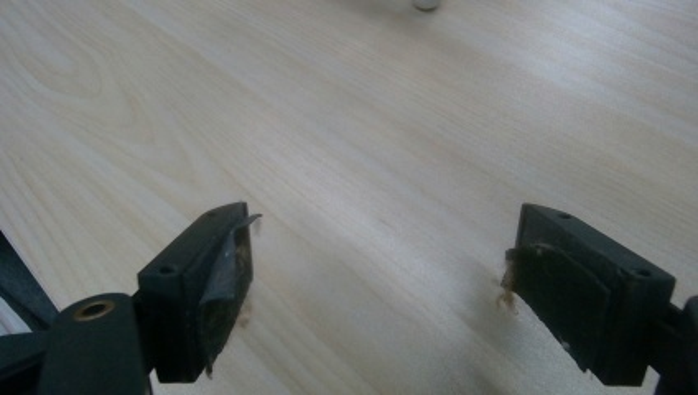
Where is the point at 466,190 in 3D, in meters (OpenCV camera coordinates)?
(0.044, -0.003, 0.133)

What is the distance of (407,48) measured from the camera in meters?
0.168

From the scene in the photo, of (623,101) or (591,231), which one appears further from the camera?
(623,101)

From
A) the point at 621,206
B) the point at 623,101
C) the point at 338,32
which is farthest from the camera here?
the point at 338,32

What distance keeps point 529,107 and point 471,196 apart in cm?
5.0

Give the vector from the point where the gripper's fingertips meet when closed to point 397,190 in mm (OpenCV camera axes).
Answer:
(10, -9, 22)

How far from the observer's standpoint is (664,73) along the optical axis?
0.498 ft

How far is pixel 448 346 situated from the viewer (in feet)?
0.360

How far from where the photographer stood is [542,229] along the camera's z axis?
0.083 metres

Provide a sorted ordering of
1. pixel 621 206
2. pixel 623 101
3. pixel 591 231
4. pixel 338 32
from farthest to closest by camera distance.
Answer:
pixel 338 32 → pixel 623 101 → pixel 621 206 → pixel 591 231

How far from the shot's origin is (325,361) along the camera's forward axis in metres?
0.110

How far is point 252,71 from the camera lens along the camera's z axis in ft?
0.549

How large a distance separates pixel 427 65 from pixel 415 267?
9.4 cm

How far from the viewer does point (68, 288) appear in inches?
4.95

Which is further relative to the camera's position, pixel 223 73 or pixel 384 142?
pixel 223 73

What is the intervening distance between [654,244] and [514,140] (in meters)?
0.058

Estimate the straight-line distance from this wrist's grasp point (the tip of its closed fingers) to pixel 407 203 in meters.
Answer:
0.024

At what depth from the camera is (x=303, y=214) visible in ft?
0.435

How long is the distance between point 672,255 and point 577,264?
77 mm

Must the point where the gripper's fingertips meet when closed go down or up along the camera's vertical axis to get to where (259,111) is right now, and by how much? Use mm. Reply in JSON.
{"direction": "up", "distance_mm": 44}

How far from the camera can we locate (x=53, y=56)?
0.181 metres

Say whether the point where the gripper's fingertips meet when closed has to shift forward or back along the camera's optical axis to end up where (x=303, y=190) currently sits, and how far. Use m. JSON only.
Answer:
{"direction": "forward", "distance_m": 0.025}

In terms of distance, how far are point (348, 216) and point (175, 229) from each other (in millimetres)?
65

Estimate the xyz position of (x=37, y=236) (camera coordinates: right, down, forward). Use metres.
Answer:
(-0.119, 0.015, 0.136)

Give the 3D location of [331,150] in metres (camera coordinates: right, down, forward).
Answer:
(-0.007, -0.019, 0.145)

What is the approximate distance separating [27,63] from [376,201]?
192 millimetres

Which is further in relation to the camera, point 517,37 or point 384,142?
point 517,37
